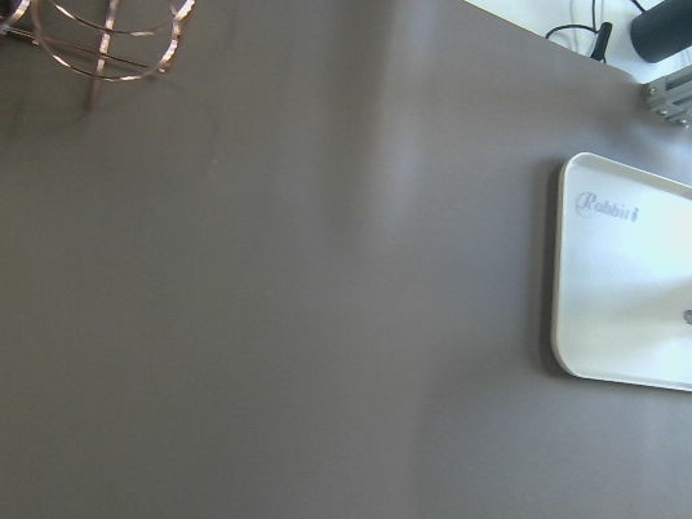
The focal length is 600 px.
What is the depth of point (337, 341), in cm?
47.1
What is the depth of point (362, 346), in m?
0.479
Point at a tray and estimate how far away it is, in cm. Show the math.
Pixel: (646, 243)
Edge pixels: (647, 385), (656, 176)
Apparent size = √((656 − 647)² + (385 − 176)²) = 209 px
Physical size ≈ 22.3 cm
Depth = focal length × physical size / apparent size = 600 × 22.3 / 209 = 64.0 cm
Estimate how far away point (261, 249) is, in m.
0.455
